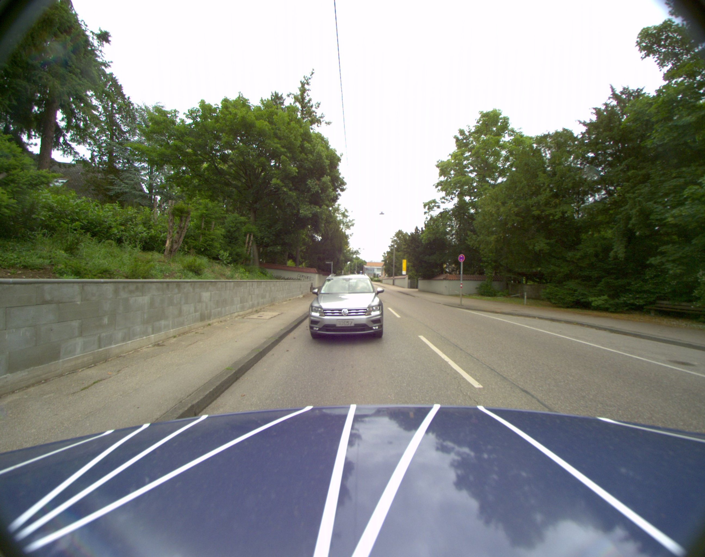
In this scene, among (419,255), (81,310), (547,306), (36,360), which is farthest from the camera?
(419,255)

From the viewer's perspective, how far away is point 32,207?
206 inches

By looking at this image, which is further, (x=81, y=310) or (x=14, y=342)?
(x=81, y=310)

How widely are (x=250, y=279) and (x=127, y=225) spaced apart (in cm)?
544

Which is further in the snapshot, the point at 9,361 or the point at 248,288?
the point at 248,288

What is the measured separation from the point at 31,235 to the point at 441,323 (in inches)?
444

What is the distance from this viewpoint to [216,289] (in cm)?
701

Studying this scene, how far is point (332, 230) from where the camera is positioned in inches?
1090

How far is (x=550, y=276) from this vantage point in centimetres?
1400

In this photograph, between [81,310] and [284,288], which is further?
[284,288]

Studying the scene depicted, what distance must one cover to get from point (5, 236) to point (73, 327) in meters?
4.05

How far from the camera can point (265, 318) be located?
9011 mm

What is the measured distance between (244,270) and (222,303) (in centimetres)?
769

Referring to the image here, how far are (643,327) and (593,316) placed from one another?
2330 mm

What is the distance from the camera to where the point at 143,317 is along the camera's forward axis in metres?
4.61

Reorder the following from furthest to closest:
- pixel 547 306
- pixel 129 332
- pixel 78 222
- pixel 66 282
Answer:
1. pixel 547 306
2. pixel 78 222
3. pixel 66 282
4. pixel 129 332

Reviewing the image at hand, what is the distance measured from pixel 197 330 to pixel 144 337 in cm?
155

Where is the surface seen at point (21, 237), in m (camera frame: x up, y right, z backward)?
(0.97, -7.37, -5.49)

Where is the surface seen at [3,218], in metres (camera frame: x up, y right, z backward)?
(1.03, -5.81, -4.11)

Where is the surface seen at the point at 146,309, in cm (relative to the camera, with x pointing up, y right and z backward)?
(-52, -389, -464)

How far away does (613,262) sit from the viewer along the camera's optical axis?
12542mm

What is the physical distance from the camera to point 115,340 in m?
4.06

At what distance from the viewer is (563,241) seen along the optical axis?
13.7 metres
